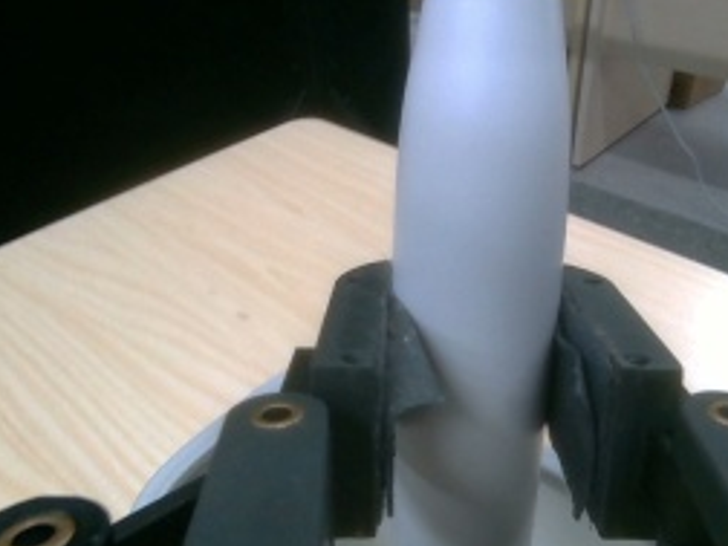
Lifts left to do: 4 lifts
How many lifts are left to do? There are 4 lifts left to do.
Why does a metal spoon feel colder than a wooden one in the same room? Metal conducts heat away from your hand faster than wood does.
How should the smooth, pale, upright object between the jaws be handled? Grip it evenly from both sides with gentle pressure and keep it upright so it doesn't slip.
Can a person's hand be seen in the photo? No, there isn't one.
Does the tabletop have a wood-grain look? Yes, the tabletop has a light wood-grain pattern.
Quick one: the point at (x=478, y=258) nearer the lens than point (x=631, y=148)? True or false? True
